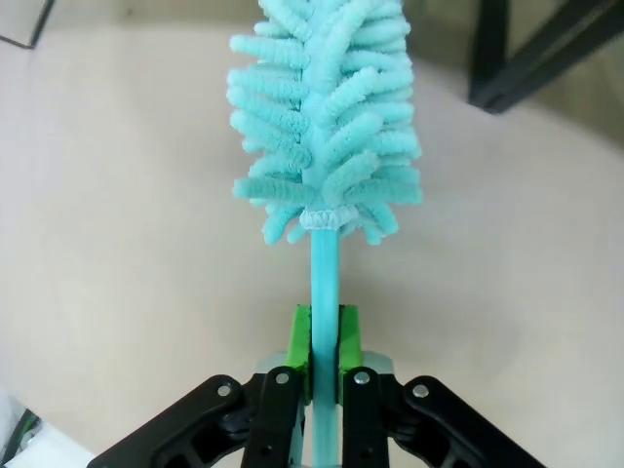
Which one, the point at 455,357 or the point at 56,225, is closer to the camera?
the point at 455,357

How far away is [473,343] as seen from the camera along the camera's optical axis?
0.213 metres

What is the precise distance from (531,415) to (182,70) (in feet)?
1.200

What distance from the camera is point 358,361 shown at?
0.364ft

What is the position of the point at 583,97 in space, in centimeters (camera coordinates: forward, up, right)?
(18.2, 10.1, 19.2)

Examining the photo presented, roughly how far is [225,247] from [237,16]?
163 mm

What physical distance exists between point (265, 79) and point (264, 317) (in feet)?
0.530

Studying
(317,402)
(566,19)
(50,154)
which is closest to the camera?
(566,19)

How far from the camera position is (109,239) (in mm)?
241

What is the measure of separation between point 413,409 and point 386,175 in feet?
0.240

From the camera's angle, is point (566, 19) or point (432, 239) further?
point (432, 239)

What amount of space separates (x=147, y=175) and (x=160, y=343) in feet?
0.415

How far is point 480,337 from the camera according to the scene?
212 millimetres

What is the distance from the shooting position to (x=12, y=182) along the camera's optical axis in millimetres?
253

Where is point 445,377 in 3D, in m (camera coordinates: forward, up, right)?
(0.218, -0.094, 0.091)

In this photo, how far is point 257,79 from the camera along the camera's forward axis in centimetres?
10.8

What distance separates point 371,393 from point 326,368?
0.029 meters

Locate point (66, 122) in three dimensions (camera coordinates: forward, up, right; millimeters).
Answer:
(236, 100, -209)

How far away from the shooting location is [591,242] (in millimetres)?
193

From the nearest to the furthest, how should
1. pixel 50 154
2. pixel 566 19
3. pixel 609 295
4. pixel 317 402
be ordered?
1. pixel 566 19
2. pixel 317 402
3. pixel 609 295
4. pixel 50 154

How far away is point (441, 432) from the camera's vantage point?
80mm

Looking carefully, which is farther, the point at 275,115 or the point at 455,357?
the point at 455,357

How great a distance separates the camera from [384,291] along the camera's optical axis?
8.55 inches
